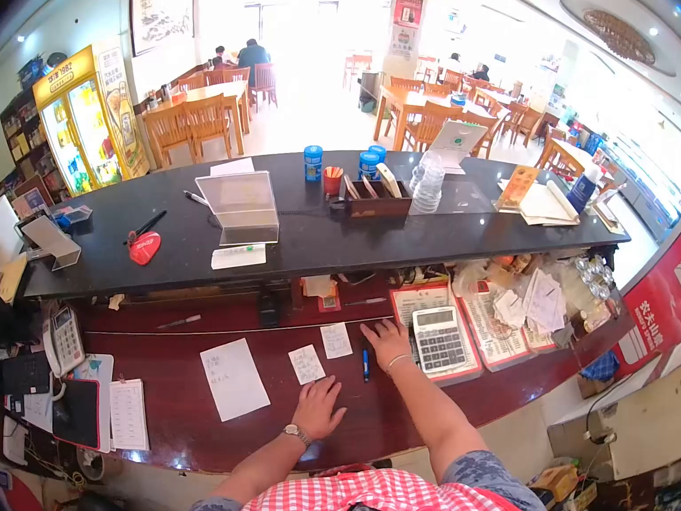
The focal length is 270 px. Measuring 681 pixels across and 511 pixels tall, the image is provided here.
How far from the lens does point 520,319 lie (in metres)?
0.655

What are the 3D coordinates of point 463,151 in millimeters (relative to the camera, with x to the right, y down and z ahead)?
(394, -341, 774)

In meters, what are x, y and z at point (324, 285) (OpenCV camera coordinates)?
(-0.045, 0.084, 0.771)

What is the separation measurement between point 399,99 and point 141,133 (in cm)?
274.4

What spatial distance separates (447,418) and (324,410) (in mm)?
258

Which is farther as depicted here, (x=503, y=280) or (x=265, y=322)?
(x=503, y=280)

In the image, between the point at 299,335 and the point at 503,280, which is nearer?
the point at 299,335

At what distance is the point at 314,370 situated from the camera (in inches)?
23.84

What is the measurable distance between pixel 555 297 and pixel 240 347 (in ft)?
3.246

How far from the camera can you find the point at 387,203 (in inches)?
24.83

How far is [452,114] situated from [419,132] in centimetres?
45.4

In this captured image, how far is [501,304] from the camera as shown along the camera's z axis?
0.711m

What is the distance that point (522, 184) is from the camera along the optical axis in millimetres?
640

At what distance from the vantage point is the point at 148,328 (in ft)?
2.095

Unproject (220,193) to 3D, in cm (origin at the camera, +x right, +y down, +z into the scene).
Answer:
(-27.2, -14.2, 56.9)

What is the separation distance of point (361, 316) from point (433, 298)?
0.222 meters

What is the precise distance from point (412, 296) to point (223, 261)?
51.6cm

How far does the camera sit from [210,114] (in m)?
2.192

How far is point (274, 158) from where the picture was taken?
0.791 metres

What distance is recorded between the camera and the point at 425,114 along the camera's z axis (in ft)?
7.305
